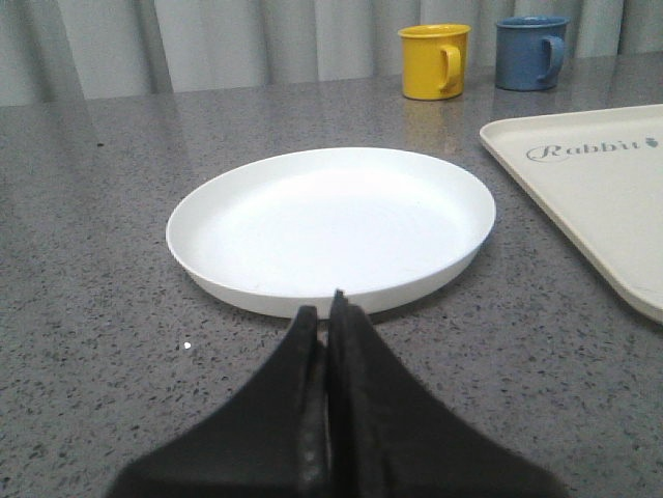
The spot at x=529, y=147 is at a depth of 39.9 centimetres.
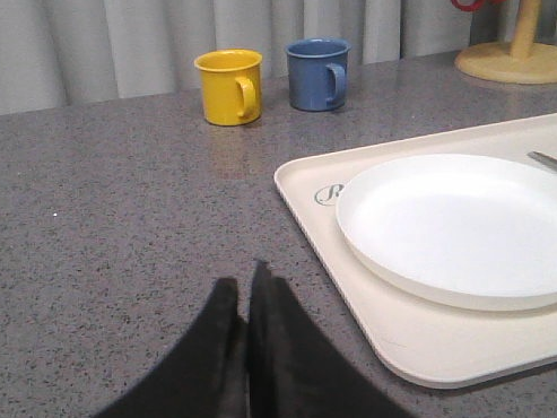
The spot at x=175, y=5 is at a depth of 70.4 centimetres.
